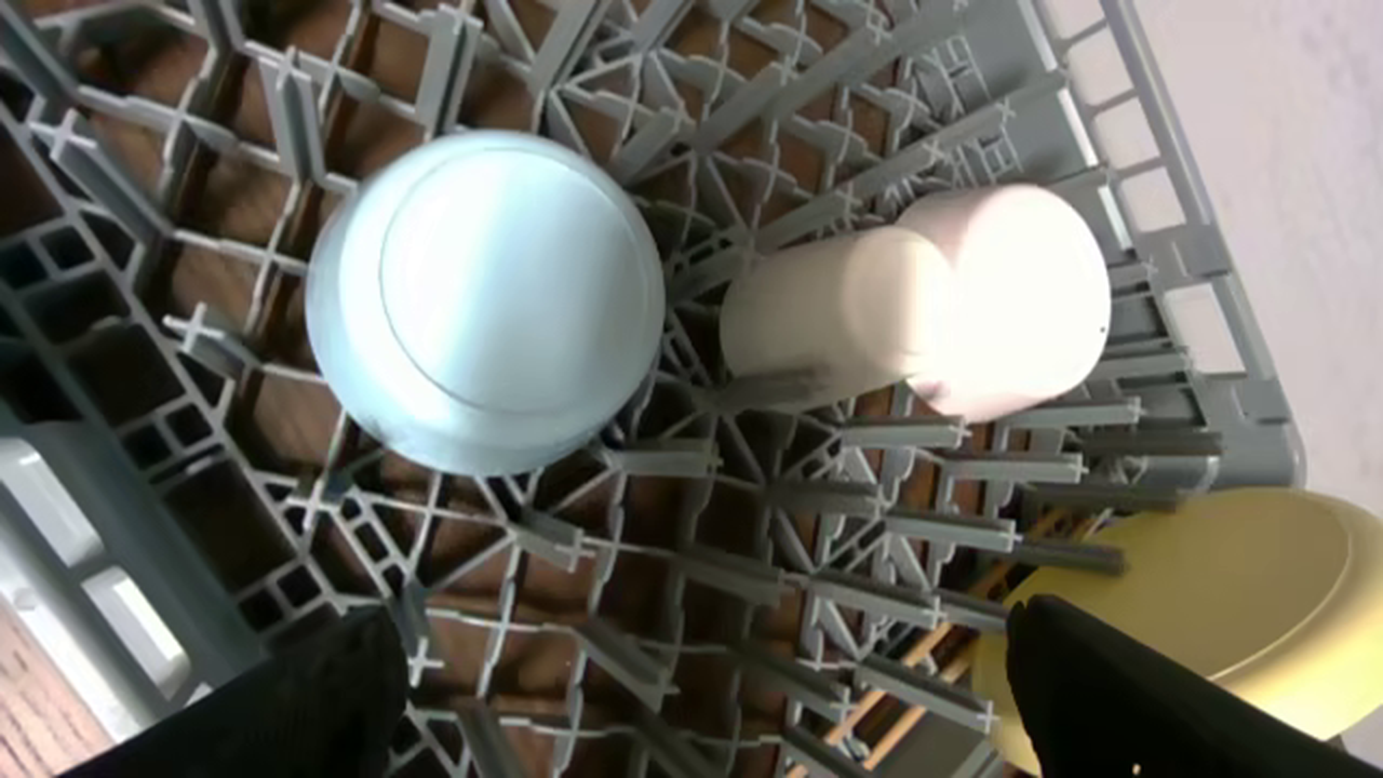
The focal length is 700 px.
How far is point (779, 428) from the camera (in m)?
0.34
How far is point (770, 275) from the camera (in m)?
0.30
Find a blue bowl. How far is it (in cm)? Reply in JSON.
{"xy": [485, 301], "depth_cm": 20.4}
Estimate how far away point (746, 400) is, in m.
0.31
